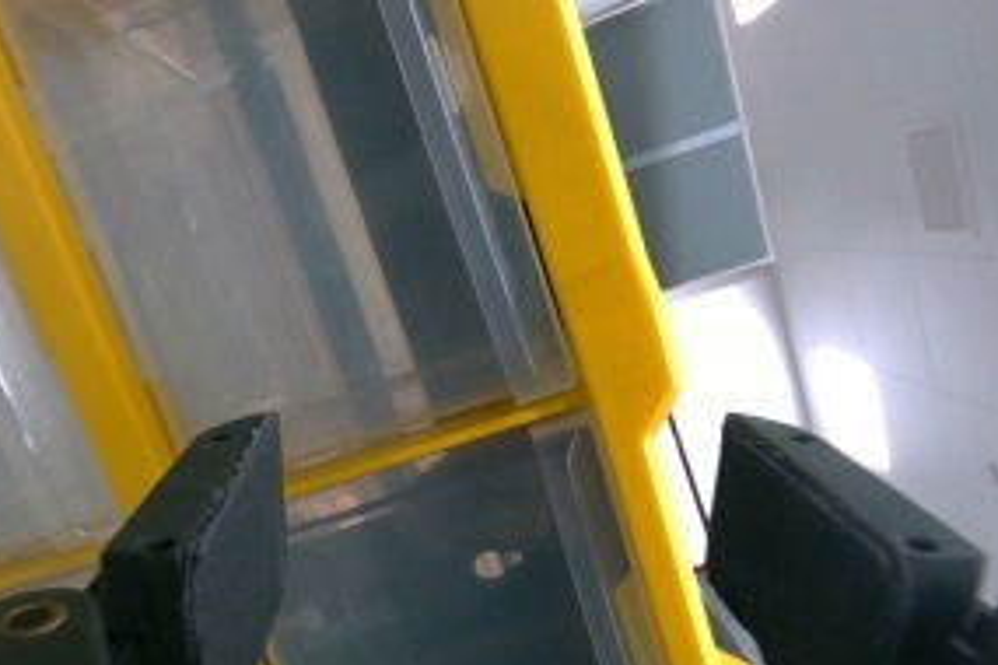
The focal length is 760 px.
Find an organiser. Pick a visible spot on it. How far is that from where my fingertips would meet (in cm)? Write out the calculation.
Where the fingertips would meet: at (492, 464), depth ≈ 11.2 cm
Organiser: at (271, 127), depth ≈ 14.0 cm
Ahead = object depth − fingertip depth = 14.0 − 11.2 = 2.8 cm
Right of the fingertips ≈ -3.9 cm
Down from the fingertips ≈ -6.1 cm
Total distance = √(ahead² + right² + down²) = √(2.8² + (-3.9)² + (-6.1)²) = 7.8 cm
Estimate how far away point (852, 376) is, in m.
2.776
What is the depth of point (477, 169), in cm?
13.3
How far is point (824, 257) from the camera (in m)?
2.612
